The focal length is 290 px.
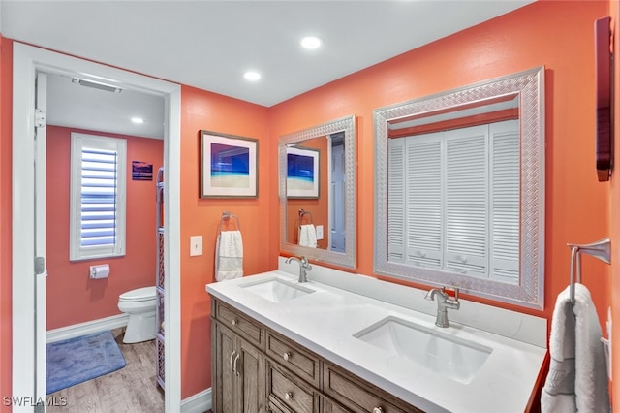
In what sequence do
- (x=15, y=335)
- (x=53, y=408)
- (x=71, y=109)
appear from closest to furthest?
(x=15, y=335) < (x=53, y=408) < (x=71, y=109)

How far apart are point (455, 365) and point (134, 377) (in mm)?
2480

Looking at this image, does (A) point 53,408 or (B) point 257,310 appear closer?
(B) point 257,310

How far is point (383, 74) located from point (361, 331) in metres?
1.36

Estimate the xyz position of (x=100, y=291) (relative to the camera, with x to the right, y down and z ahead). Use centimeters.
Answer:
(-230, 93, 324)

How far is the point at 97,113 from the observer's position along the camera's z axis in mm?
2635

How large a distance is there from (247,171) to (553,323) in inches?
80.7

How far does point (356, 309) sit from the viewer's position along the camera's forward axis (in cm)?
152

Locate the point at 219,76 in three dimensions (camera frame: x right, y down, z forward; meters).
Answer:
(-0.58, -0.83, 1.87)

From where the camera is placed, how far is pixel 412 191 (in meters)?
1.54

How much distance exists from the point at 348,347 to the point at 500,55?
1.36m

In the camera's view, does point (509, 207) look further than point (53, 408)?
No

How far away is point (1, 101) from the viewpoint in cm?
140

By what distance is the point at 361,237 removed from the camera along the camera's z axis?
1.79 metres

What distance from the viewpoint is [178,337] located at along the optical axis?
78.8 inches

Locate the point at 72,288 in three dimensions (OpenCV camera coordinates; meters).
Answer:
(-2.48, 0.85, 3.08)

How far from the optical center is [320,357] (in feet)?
3.88

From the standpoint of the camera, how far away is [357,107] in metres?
1.80

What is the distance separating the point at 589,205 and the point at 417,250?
685 millimetres

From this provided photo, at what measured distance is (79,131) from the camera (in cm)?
309

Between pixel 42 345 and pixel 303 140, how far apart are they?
1.91 meters

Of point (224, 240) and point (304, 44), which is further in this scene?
point (224, 240)

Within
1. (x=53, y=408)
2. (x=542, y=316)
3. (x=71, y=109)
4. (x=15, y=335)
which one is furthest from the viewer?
(x=71, y=109)
